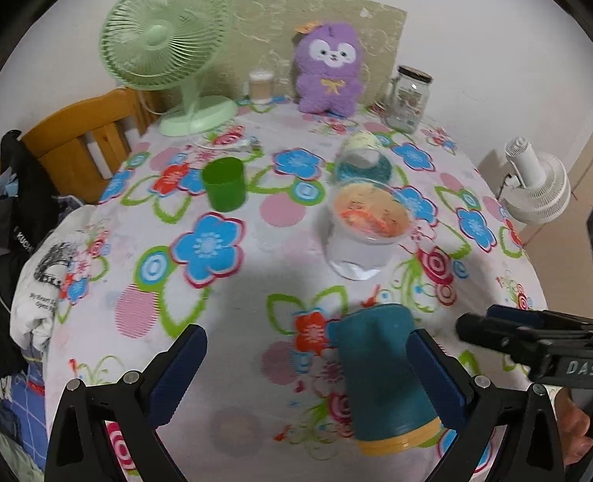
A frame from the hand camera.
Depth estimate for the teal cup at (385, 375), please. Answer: Roughly 127 millimetres from the viewpoint.
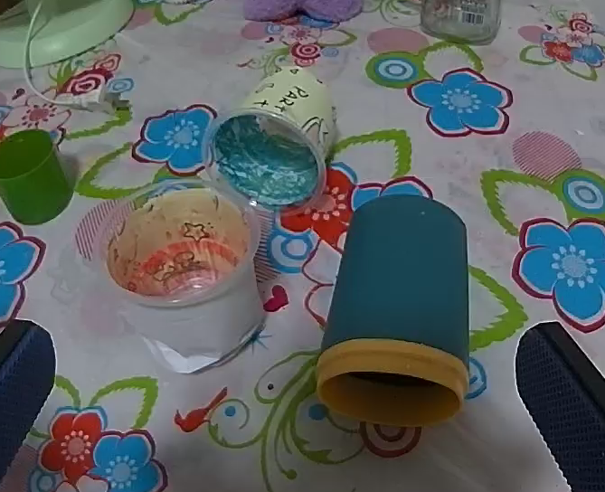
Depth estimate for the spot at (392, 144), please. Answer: Roughly 389 millimetres from the viewpoint.
